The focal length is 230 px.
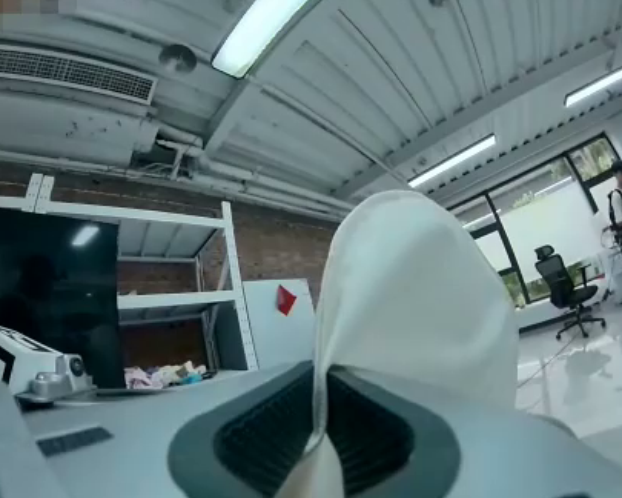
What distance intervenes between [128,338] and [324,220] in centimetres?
249.8

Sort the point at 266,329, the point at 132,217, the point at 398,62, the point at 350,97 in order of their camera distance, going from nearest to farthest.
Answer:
the point at 132,217 < the point at 266,329 < the point at 398,62 < the point at 350,97

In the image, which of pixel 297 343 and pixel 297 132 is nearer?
pixel 297 343

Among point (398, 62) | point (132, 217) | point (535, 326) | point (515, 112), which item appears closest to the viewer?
point (132, 217)

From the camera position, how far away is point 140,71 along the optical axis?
3.575 ft

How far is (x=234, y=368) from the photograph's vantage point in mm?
1290

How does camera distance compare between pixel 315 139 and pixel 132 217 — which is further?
pixel 315 139

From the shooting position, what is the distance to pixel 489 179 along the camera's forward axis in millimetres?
3240

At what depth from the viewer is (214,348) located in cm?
142.9

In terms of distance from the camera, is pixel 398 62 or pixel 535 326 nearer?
pixel 398 62

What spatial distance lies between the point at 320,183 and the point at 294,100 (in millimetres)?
1353

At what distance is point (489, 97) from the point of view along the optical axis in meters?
1.745

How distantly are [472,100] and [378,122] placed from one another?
105.6 centimetres

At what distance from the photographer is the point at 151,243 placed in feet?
4.036

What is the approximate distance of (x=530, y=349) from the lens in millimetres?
1987

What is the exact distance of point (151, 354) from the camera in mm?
1229

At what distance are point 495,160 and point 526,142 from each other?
1.929 ft

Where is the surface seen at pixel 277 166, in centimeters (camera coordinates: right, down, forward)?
(-36.9, -88.6, 242.9)

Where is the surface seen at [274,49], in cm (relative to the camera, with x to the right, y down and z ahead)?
(-22.4, -113.3, 109.2)

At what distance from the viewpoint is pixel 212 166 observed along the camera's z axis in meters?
1.659

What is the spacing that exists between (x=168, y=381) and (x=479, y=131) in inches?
147.97

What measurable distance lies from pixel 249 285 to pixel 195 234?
0.431 metres

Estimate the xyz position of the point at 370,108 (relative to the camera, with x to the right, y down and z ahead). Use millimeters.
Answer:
(527, -1280, 1882)
